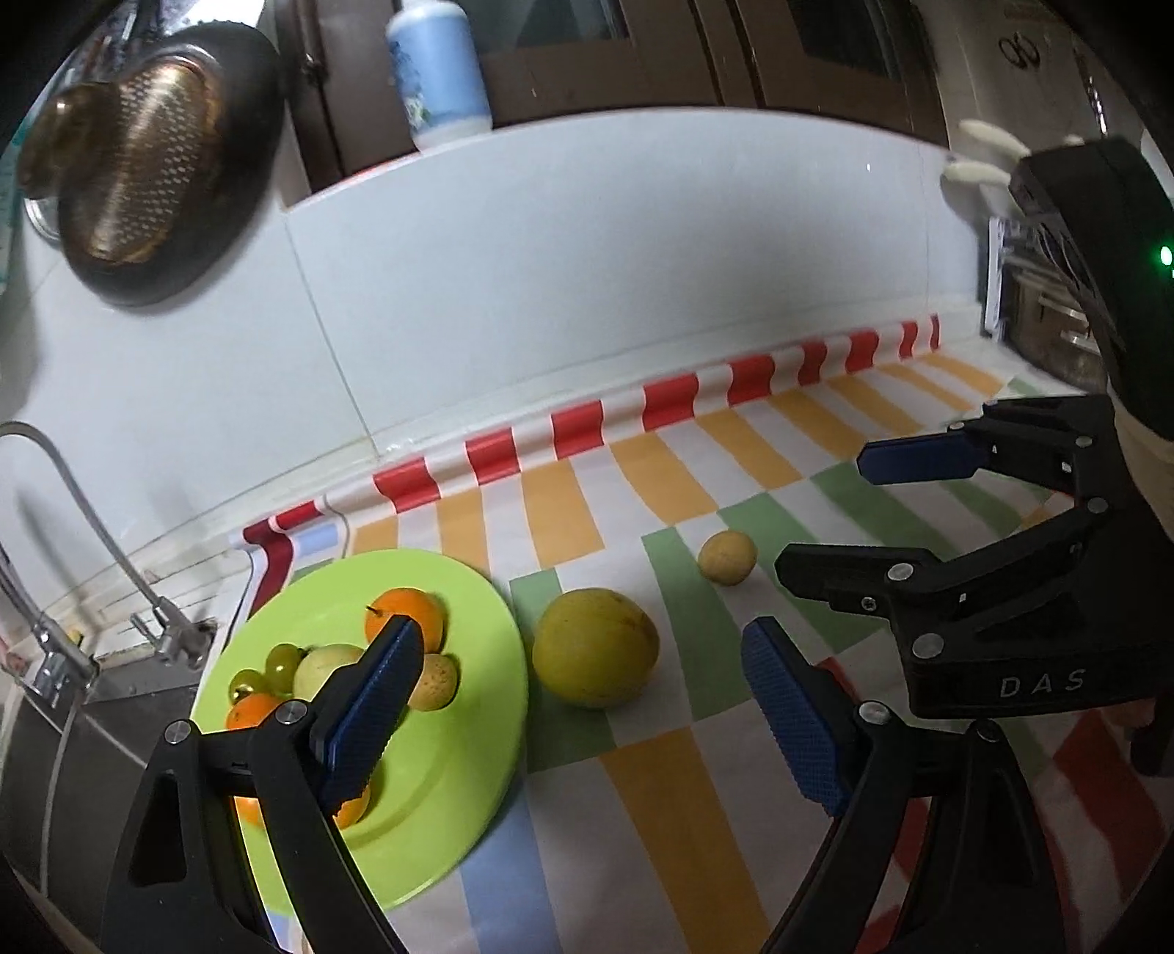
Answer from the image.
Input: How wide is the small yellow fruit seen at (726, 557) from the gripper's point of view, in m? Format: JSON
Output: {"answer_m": 0.030}
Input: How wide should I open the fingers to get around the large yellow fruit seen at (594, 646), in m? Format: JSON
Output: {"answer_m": 0.049}
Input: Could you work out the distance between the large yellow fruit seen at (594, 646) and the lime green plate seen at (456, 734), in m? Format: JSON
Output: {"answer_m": 0.076}
